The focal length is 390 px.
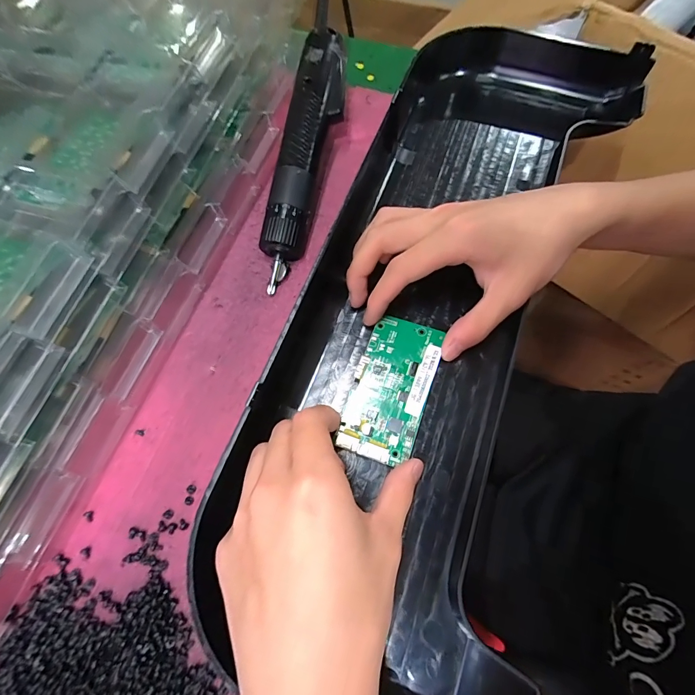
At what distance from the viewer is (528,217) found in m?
0.234

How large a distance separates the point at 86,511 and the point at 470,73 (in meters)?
0.458

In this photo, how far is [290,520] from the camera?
162 mm

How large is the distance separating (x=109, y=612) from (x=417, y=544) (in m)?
0.177

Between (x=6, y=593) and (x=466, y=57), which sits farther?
(x=466, y=57)

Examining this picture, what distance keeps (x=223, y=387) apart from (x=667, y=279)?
48.3 cm

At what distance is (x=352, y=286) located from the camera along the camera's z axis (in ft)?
0.883

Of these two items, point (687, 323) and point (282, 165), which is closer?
point (282, 165)

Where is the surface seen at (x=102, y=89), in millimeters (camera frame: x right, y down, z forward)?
(-180, -190, 287)

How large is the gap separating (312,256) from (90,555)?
0.798 feet

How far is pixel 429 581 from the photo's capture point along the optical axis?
22.0 centimetres

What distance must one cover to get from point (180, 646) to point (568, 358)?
683mm

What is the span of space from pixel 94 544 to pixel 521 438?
379mm

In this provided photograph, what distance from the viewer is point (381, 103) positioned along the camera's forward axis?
14.48 inches

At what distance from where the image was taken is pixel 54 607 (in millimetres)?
218

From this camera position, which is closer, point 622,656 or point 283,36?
point 622,656

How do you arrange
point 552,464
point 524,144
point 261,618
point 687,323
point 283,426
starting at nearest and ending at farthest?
point 261,618, point 283,426, point 524,144, point 552,464, point 687,323

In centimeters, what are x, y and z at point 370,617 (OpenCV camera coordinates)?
(0.9, 11.0, 15.9)

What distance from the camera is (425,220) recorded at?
9.74 inches

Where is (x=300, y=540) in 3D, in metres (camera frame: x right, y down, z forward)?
(-0.019, 0.079, 0.159)

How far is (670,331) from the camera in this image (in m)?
0.464

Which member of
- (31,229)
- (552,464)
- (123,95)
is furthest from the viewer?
(552,464)

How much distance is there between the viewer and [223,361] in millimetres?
276
